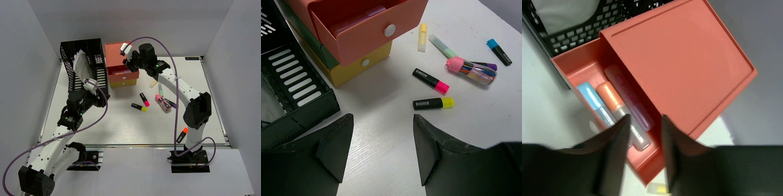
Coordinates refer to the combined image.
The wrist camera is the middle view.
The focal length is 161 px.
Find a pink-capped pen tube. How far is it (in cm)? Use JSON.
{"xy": [473, 71], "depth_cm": 43.7}
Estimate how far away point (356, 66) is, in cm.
39.9
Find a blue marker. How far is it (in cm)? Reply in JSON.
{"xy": [499, 52], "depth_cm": 52.0}
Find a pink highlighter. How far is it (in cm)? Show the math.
Position in the image: (431, 80)
Edges: (413, 71), (447, 91)
Size in the image = sqrt((447 - 413)**2 + (91 - 71)**2) = 39 px
True size ~ 10.6 cm
Distance from the camera = focal length * true size / size in the image = 161 * 10.6 / 39 = 43.8 cm
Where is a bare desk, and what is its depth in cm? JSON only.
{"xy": [383, 118], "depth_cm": 38.4}
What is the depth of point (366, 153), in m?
0.344
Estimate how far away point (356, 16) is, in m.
0.289
